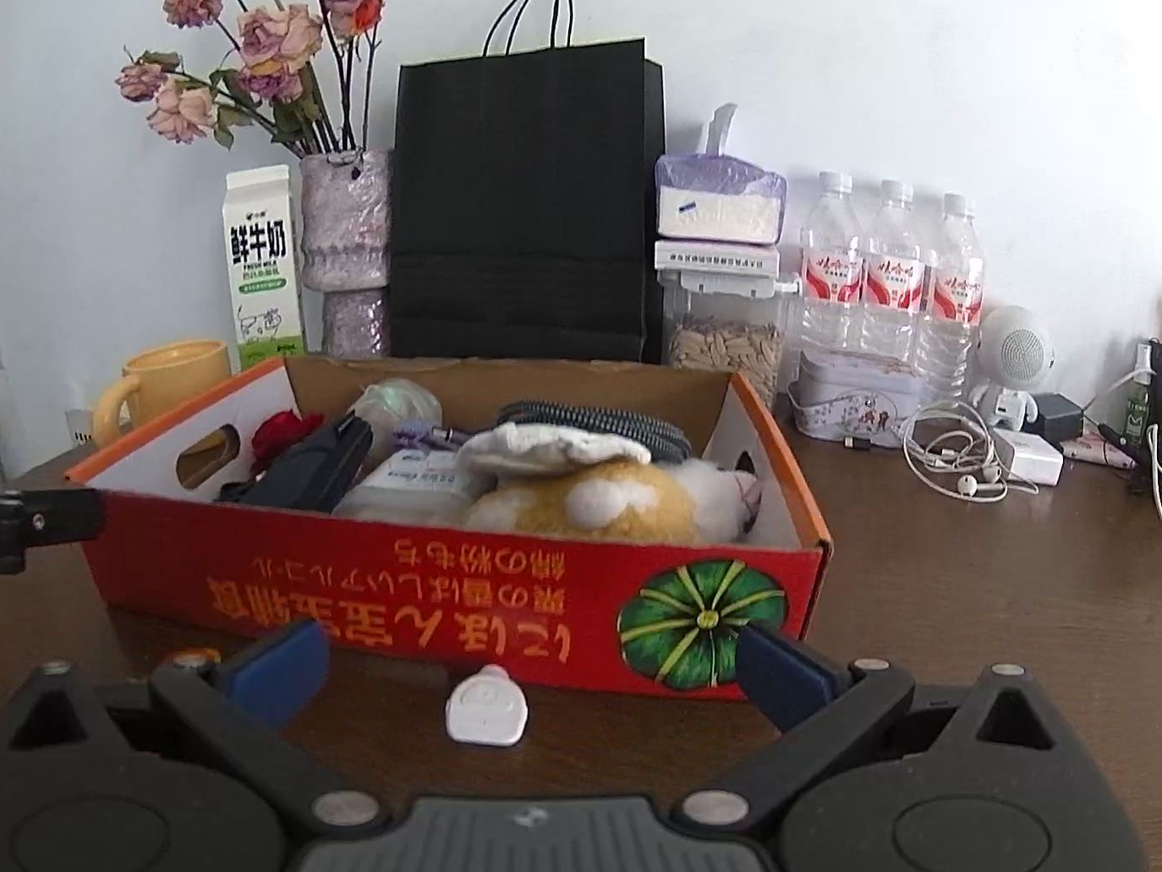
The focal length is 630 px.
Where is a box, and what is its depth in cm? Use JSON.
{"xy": [534, 606], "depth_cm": 21.3}
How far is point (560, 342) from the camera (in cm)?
55.4
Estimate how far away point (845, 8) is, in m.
0.428
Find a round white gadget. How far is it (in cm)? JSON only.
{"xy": [487, 710], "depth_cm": 20.6}
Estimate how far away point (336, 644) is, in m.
0.240
